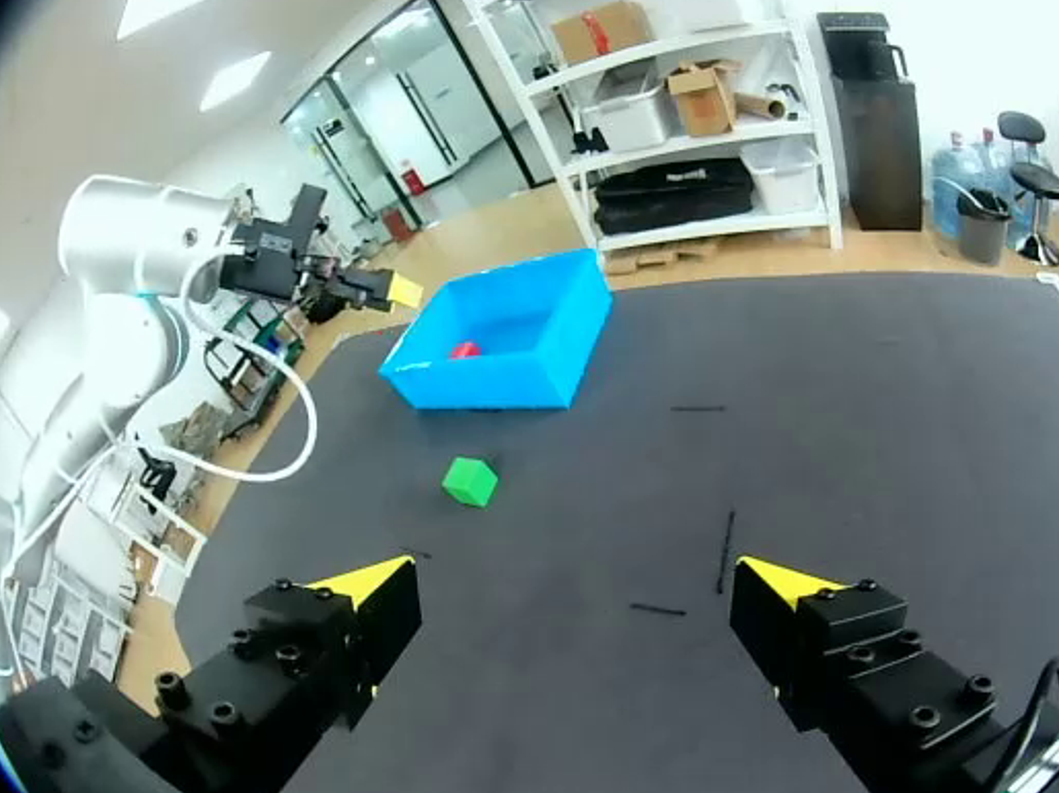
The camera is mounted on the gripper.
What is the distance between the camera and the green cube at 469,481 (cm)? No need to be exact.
Along the camera's viewing axis, the green cube at 469,481 is 35 cm out.
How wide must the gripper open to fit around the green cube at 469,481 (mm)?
The estimated width of the green cube at 469,481 is 45 mm.
